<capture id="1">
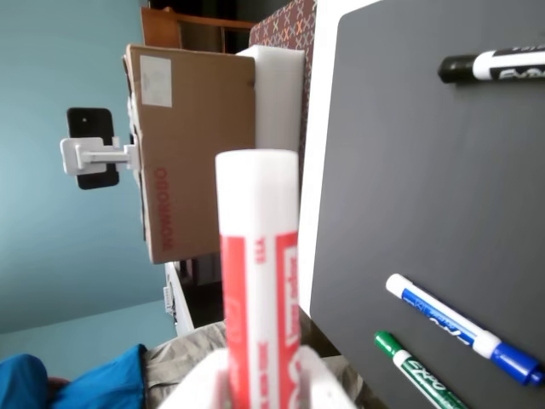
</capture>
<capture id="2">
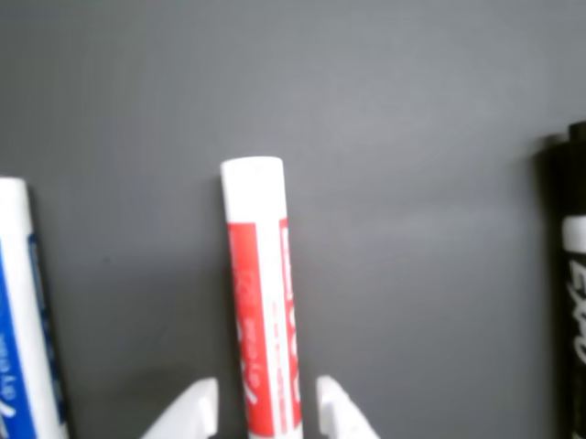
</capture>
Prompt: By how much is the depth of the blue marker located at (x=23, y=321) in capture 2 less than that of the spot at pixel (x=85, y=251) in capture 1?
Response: 2684 millimetres

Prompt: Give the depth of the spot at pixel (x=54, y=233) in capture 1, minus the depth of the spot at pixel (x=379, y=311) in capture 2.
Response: 2523 millimetres

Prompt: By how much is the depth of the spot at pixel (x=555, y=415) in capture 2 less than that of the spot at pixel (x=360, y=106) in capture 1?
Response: 203 millimetres

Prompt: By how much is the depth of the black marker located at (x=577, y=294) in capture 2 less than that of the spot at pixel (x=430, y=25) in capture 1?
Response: 127 millimetres

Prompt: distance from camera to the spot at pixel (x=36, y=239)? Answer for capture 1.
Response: about 2590 millimetres

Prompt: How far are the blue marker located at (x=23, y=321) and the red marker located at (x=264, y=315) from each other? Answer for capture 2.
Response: about 71 millimetres

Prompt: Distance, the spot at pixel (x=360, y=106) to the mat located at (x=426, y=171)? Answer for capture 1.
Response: about 104 millimetres

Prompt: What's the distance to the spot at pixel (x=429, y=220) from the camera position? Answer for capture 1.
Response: about 247 millimetres

